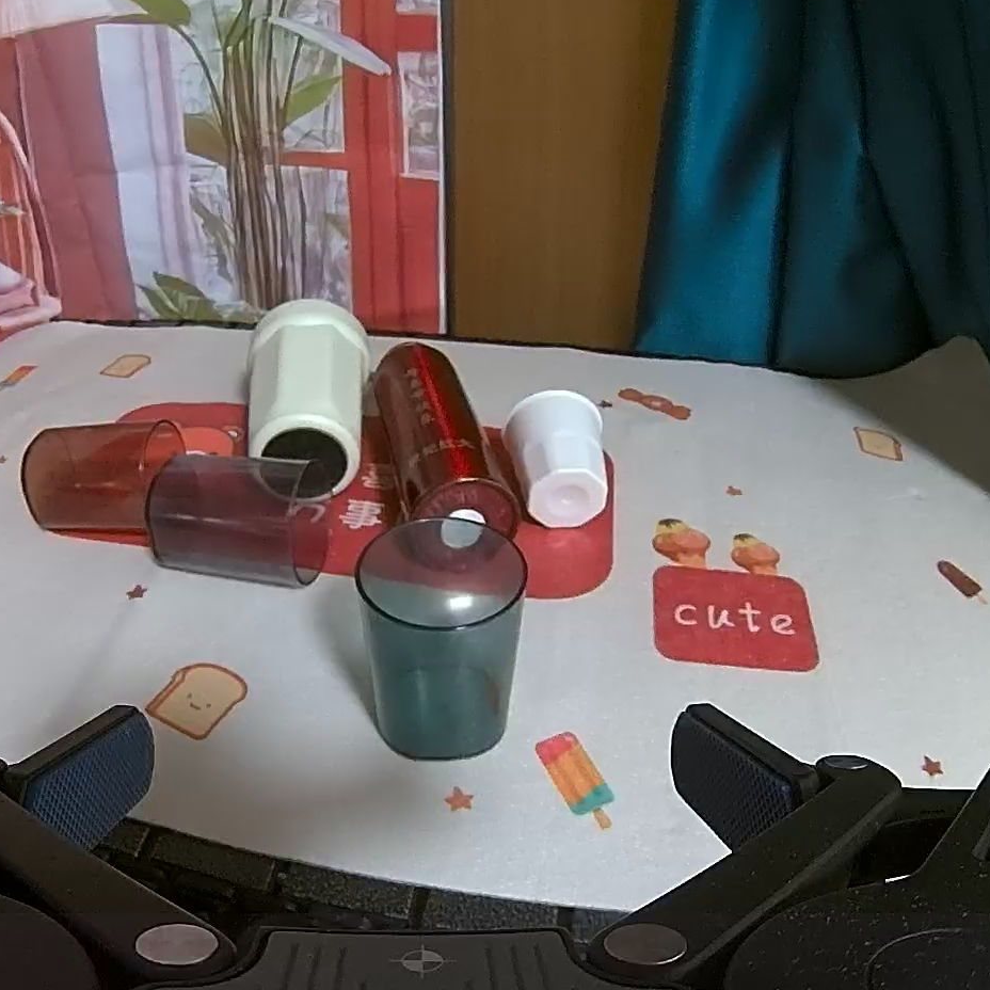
Prompt: If the grey-green translucent cup at pixel (441, 589) is ranked as less distant from the camera than the small white cup at pixel (554, 435), is that ranking wrong or correct?
Response: Correct

Prompt: Which is horizontally closer to the right edge of the image, the small white cup at pixel (554, 435) or the red translucent cup at pixel (91, 474)?
Response: The small white cup

Prompt: Which side edge, right or left, could the red translucent cup at pixel (91, 474) reach only after the longer sideways trip?
Response: Right

Prompt: Which of the small white cup at pixel (554, 435) or the grey-green translucent cup at pixel (441, 589) leaves more empty space between itself and the bottom of the image?
Response: The small white cup

Prompt: Does reaching the grey-green translucent cup at pixel (441, 589) with the camera take a longer move than reaching the small white cup at pixel (554, 435)?
Response: No

